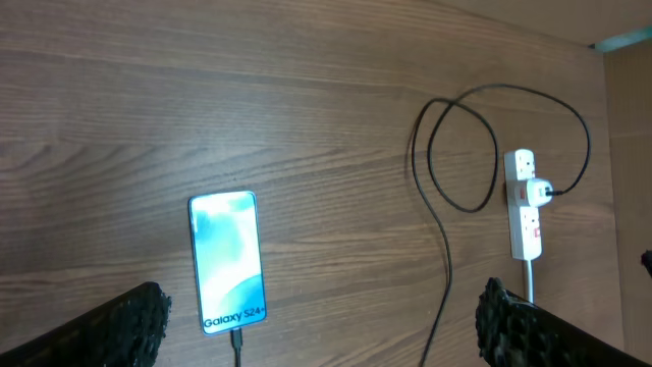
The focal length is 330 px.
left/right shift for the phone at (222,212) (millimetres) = left 121
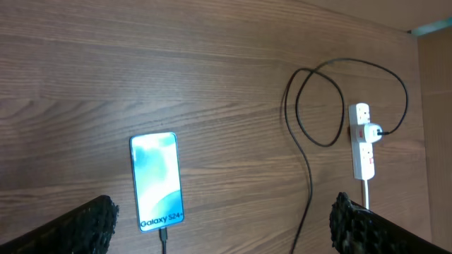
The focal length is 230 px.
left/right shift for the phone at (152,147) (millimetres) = left 123
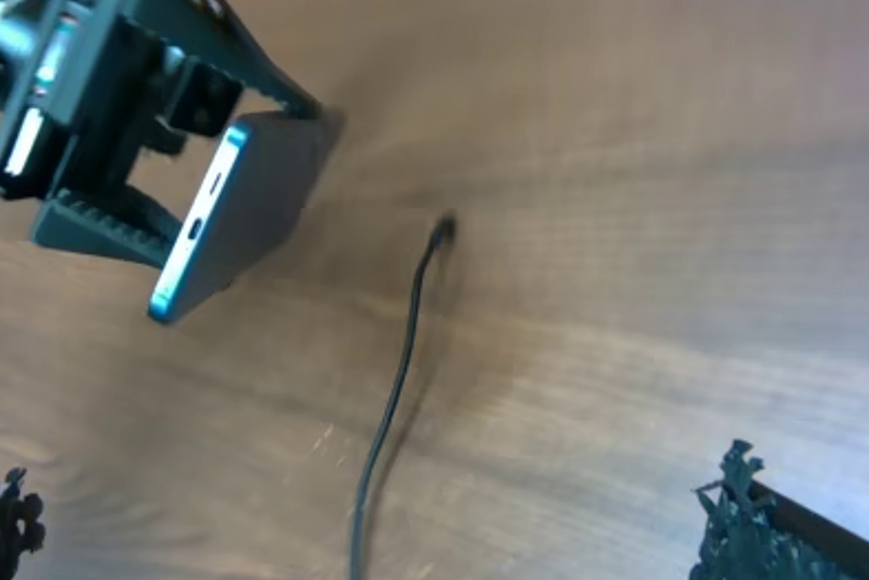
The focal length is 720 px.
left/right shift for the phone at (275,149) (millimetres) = left 33
